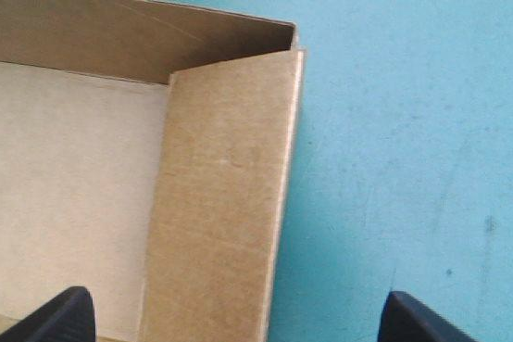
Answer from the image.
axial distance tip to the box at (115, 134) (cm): 20.2
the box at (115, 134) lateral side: left
